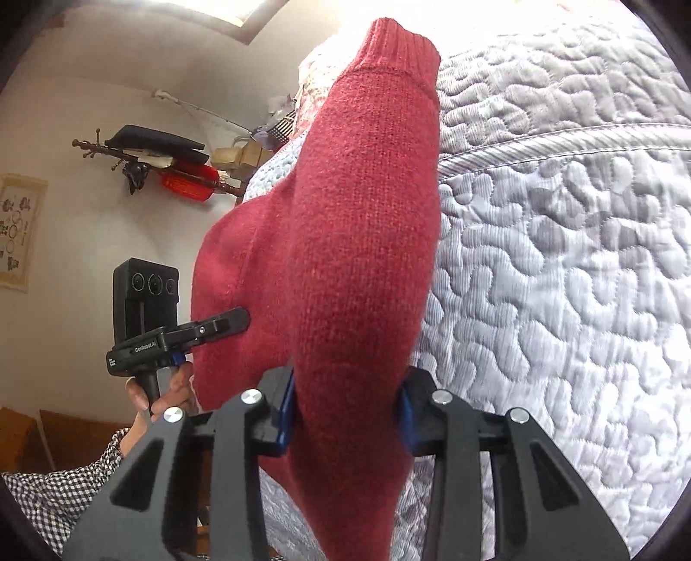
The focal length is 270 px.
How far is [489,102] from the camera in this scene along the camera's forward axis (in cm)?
10.7

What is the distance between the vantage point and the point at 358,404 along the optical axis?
86 millimetres

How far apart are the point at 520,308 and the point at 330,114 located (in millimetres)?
124

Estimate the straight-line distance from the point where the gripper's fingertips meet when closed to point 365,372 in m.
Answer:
0.04

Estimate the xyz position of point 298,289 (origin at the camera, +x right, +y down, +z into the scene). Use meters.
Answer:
(-0.016, 0.000, 0.090)

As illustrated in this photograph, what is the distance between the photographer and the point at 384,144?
3.32 inches

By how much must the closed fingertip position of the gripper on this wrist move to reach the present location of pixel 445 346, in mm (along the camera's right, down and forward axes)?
(56, -3, 17)

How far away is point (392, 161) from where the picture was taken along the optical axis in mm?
84

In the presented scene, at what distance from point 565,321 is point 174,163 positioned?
1.96 m

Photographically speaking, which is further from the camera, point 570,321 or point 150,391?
point 150,391

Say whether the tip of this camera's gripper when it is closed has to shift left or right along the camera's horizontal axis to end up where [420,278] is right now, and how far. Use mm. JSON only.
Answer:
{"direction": "right", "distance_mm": 23}

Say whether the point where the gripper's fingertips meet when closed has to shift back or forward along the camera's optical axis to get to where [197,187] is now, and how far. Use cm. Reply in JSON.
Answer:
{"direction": "forward", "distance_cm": 146.4}

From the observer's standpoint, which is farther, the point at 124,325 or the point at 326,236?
the point at 124,325

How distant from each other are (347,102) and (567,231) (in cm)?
11.2

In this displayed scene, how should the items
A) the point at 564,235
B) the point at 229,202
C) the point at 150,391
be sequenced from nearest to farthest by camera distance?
the point at 564,235, the point at 150,391, the point at 229,202

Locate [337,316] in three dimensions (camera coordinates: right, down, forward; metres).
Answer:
(-0.003, 0.009, 0.084)

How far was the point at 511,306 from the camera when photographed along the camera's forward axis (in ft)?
0.38

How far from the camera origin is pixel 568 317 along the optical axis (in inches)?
3.54

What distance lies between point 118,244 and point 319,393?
1998mm

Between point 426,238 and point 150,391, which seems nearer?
point 426,238

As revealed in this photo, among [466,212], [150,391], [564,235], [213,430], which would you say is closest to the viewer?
[213,430]

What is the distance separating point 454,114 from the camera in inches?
5.04

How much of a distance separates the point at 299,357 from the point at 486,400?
0.332 feet

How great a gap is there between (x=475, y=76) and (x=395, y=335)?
0.16 meters

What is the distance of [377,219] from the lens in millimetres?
83

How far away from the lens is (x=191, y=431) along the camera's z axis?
0.215 ft

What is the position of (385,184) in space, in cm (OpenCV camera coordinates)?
(1.3, -3.5, 8.3)
